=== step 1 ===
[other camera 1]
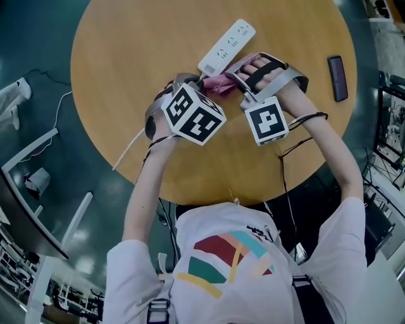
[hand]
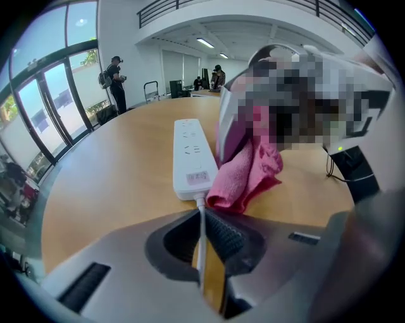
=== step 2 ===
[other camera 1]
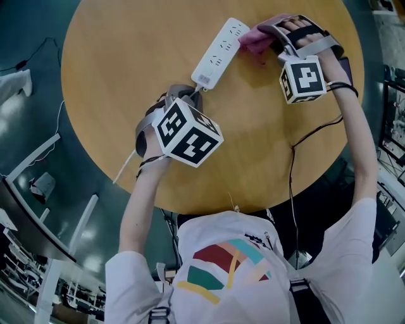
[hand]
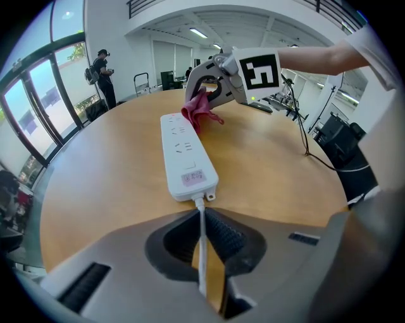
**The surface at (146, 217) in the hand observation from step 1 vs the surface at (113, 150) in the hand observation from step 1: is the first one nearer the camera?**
yep

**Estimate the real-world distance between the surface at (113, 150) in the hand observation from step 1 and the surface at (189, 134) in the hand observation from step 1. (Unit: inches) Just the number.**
8.2

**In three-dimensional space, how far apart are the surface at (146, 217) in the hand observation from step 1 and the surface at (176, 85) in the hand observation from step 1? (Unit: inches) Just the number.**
196.2

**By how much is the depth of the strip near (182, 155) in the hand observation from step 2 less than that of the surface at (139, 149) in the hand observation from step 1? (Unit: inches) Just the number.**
2.5

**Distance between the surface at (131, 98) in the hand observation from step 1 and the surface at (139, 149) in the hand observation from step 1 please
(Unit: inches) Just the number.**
153.2

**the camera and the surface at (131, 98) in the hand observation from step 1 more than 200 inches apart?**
nope

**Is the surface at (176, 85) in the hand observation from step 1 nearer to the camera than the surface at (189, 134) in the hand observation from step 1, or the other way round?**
surface at (189, 134) in the hand observation from step 1

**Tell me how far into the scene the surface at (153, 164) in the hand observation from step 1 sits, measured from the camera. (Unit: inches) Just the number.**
6.8

